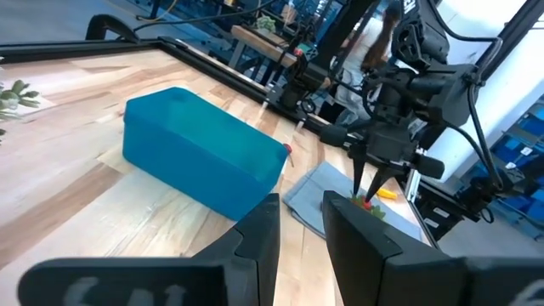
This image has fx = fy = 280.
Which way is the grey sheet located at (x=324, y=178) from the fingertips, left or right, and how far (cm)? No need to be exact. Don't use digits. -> Eight centimetres to the right.
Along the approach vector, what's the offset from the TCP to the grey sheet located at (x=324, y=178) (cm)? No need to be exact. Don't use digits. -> Thirty-eight centimetres.
